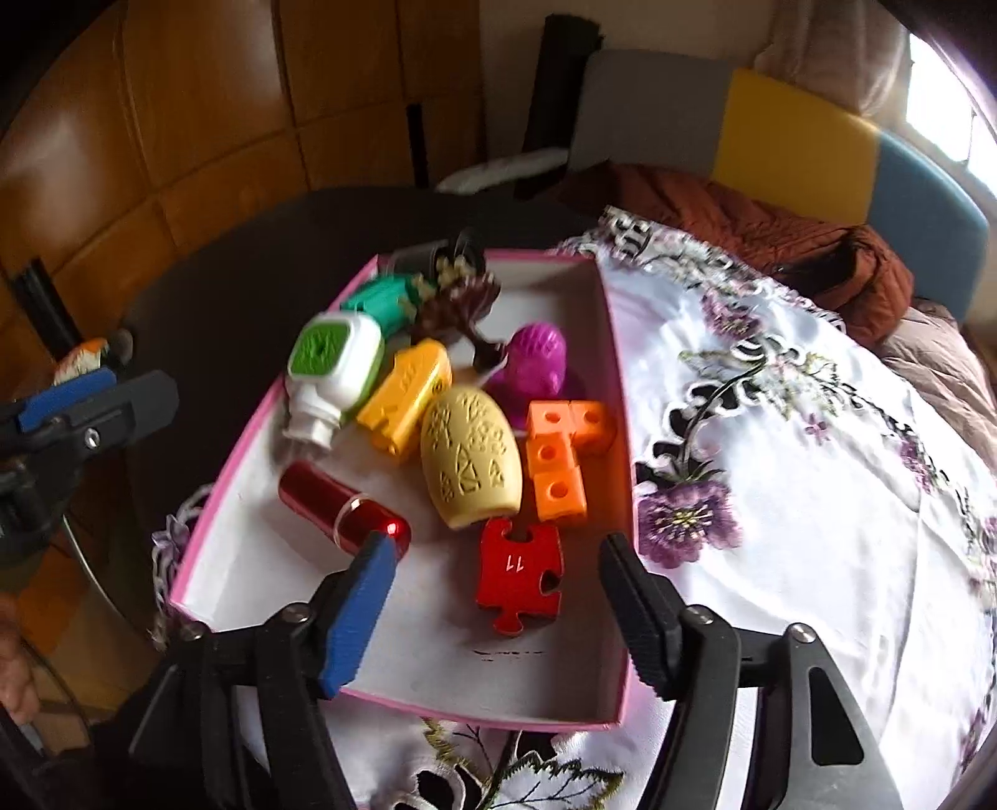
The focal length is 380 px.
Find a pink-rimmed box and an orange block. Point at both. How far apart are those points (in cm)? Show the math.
Pink-rimmed box: pixel (434, 659), depth ~ 13.3 cm
Orange block: pixel (548, 451), depth ~ 16.9 cm
Gap in the image plane ~ 9.5 cm
Depth gap = 16.9 - 13.3 = 3.6 cm
Total distance = sqrt(gap in the image plane**2 + depth gap**2) = sqrt(9.5**2 + 3.6**2) = 10.2 cm
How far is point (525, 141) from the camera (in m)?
0.909
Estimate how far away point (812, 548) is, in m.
0.151
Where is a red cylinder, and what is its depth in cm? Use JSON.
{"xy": [348, 516], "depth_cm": 14.7}
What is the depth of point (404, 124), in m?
0.863
